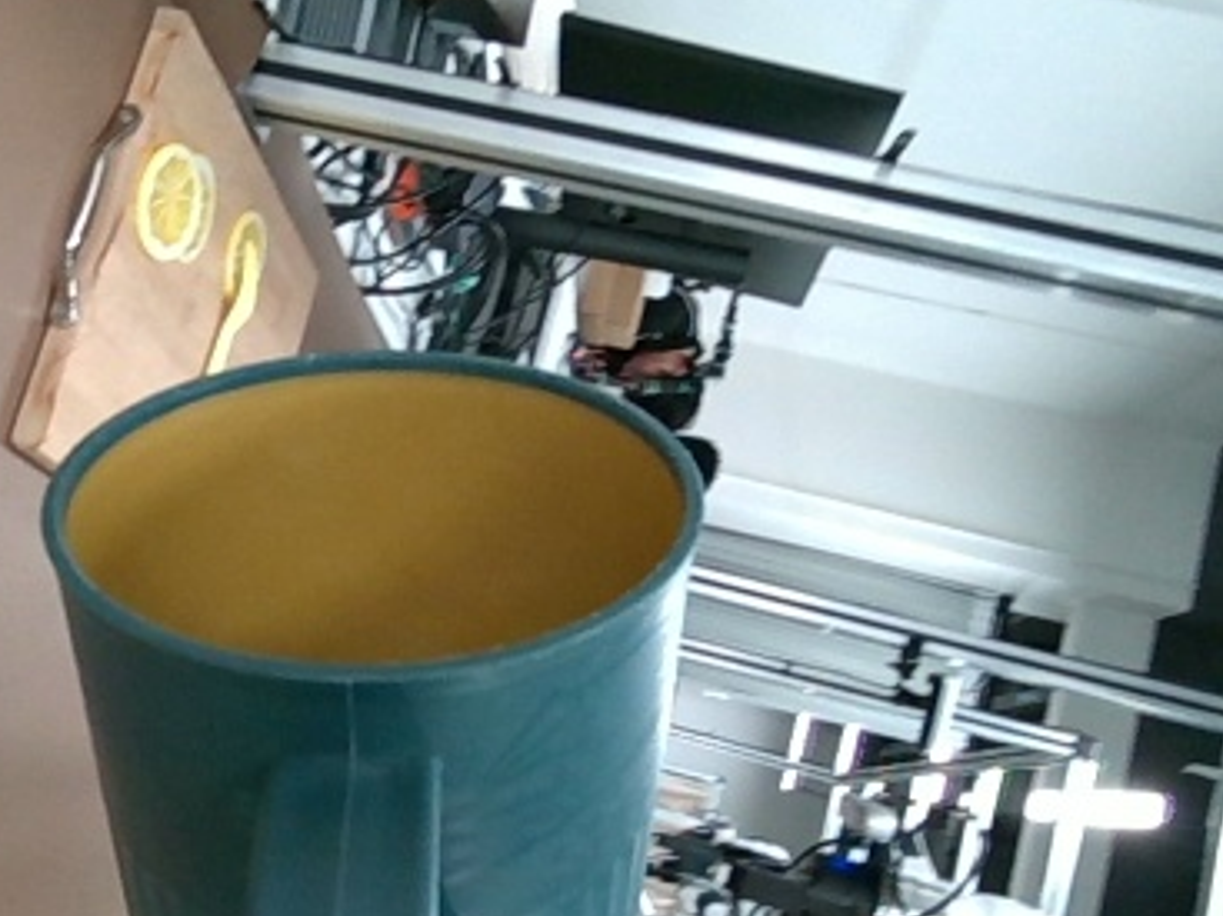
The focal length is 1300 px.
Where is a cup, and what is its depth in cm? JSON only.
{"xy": [368, 731], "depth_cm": 12.5}
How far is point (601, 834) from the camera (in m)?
0.145
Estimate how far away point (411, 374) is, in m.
0.189
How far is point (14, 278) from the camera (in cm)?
58.3
